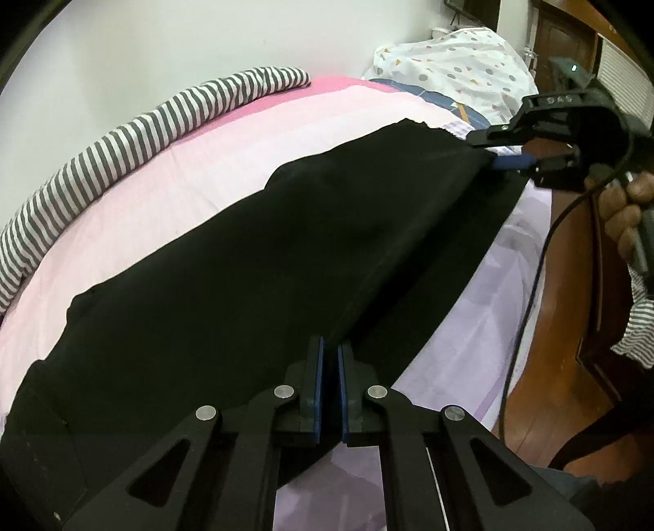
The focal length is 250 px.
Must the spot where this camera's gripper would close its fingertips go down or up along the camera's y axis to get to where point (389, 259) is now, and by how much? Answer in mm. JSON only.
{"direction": "up", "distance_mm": 44}

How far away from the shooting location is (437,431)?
6.1 cm

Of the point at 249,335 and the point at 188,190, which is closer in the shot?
the point at 249,335

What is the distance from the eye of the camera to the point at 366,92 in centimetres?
43.7

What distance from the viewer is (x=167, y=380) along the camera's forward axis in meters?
0.124

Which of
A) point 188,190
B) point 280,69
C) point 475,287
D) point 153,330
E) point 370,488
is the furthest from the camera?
point 280,69

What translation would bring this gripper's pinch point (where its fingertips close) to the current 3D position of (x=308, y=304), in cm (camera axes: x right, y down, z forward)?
(-1.1, -1.7, 2.0)

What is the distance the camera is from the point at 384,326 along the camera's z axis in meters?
0.149

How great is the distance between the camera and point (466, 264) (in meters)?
0.176

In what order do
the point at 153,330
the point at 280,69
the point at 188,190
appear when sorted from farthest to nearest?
the point at 280,69 > the point at 188,190 > the point at 153,330

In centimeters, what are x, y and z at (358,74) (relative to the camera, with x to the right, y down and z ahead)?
(10.9, -68.9, 65.9)

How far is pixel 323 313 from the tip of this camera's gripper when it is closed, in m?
0.021

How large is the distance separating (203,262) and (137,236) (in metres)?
0.138

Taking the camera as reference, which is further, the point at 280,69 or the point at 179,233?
the point at 280,69

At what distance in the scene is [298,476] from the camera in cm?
10.5

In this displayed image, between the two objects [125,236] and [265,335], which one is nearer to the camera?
[265,335]

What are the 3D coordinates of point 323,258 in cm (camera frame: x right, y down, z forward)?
(-0.2, -1.1, 16.7)

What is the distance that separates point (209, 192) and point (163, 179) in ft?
0.343

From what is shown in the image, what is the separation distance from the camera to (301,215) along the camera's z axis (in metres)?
0.184

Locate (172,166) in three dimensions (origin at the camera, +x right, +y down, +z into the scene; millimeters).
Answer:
(-222, -157, 289)

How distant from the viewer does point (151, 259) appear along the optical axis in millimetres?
162

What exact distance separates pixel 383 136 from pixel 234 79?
333 mm

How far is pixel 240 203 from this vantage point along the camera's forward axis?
0.186 m

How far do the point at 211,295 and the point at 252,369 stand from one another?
0.182ft

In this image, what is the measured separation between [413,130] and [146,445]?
44.2 cm

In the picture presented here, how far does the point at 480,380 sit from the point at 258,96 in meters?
0.575

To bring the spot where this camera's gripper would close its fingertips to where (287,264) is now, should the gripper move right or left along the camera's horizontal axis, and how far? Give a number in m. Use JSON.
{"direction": "left", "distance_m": 0.026}
